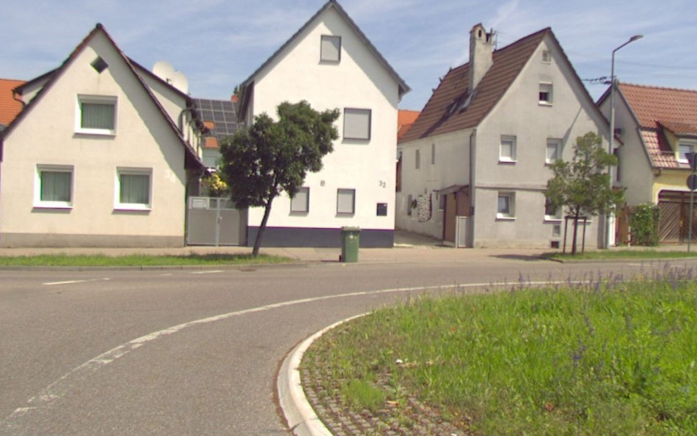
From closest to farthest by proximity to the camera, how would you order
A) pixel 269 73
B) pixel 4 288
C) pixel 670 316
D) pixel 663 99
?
pixel 670 316 → pixel 4 288 → pixel 269 73 → pixel 663 99

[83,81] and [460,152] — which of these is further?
[460,152]

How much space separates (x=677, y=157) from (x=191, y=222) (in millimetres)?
22003

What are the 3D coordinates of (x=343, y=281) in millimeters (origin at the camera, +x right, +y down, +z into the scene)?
(-136, 1430, 15693)

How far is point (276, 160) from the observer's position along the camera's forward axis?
18.9 m

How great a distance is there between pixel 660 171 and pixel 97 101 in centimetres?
2405

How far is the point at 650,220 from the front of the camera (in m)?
29.9

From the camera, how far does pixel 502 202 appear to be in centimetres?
2756

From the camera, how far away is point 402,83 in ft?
83.2

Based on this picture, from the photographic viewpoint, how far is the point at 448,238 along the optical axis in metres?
28.6

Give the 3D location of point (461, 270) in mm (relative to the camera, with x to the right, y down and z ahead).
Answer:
(3149, 1396, 18786)

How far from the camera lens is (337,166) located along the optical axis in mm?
25213

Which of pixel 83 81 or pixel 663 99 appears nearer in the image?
pixel 83 81

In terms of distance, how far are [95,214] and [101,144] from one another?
2395 mm

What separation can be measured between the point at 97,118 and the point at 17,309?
47.2ft

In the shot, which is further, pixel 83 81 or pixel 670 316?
pixel 83 81

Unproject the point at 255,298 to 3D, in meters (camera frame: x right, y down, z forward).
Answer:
(-1.70, 1.42, 12.28)

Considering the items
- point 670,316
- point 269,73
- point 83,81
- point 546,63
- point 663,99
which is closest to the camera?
point 670,316

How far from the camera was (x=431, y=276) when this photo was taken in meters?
17.0

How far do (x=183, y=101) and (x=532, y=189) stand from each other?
14123 mm

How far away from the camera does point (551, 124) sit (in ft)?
89.8

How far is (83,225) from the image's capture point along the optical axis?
23.2 m

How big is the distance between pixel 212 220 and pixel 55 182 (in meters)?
5.55
